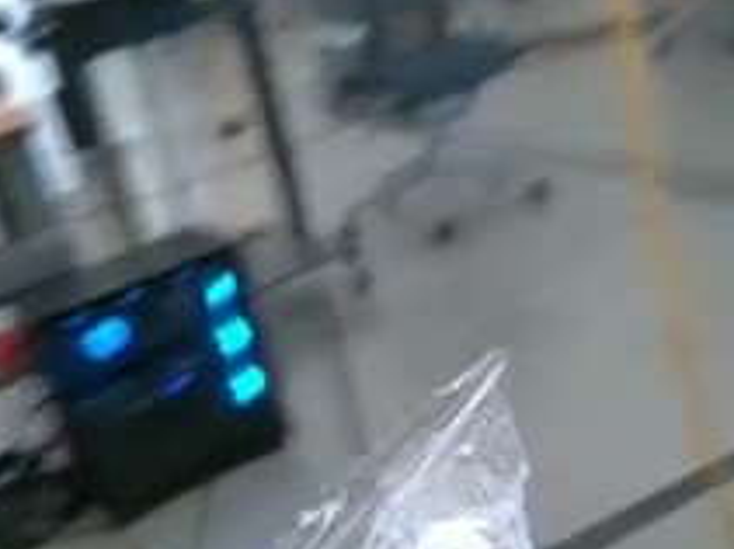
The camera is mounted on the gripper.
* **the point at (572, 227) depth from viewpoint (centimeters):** 336.8
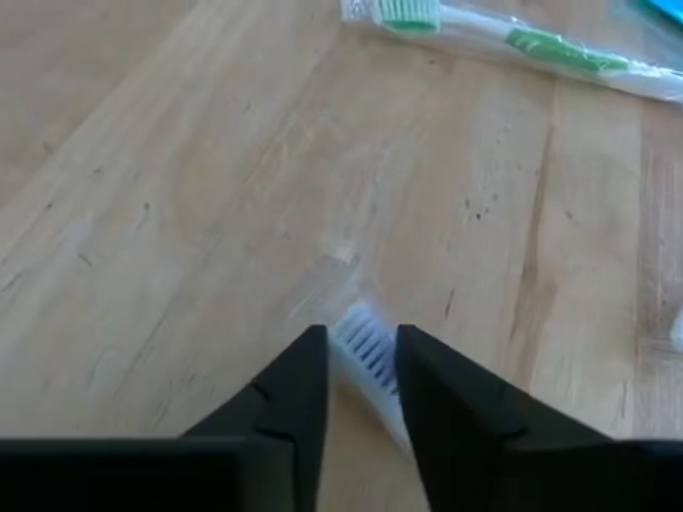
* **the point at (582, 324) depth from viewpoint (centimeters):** 15.4
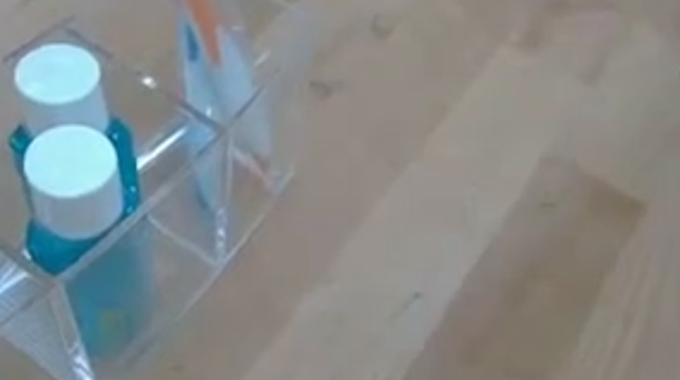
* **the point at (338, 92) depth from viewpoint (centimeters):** 35.4
